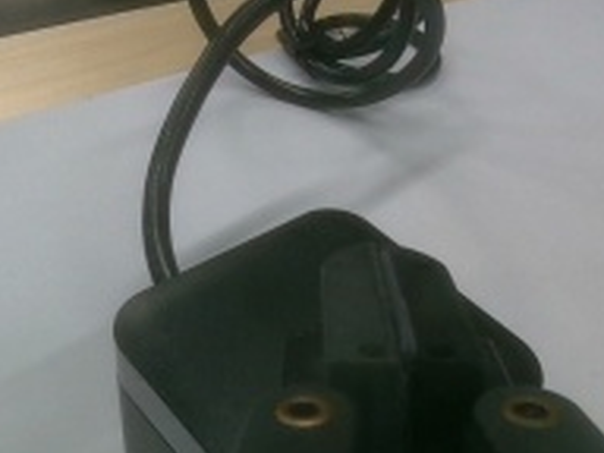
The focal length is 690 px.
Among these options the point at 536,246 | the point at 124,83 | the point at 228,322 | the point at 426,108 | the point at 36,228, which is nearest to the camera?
the point at 228,322

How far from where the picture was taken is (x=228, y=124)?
274 mm

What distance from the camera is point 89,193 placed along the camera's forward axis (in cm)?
23.1

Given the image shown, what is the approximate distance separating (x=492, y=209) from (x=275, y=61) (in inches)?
4.94

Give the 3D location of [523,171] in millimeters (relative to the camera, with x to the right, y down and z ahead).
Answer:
(89, -22, 275)

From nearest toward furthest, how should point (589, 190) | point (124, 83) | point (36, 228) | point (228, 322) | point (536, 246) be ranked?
point (228, 322)
point (36, 228)
point (536, 246)
point (589, 190)
point (124, 83)

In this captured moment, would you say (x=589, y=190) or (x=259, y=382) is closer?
(x=259, y=382)

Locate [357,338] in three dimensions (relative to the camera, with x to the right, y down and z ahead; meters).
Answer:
(0.007, 0.014, 0.085)

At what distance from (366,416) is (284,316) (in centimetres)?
3.0

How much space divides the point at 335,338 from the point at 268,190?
16.2 centimetres

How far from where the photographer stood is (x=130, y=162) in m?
0.25

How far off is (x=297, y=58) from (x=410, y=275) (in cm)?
22.0

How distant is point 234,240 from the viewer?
222 mm

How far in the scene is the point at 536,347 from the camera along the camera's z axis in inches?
8.00

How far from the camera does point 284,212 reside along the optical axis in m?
0.24

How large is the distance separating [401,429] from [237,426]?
0.074 feet

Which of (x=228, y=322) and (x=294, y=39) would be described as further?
(x=294, y=39)

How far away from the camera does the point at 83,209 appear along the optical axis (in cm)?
22.5

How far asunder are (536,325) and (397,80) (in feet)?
0.36

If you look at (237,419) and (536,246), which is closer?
(237,419)

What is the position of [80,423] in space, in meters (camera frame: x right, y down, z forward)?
(-0.054, 0.048, 0.166)

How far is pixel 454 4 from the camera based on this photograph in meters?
0.40

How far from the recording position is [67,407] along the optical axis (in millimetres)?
169
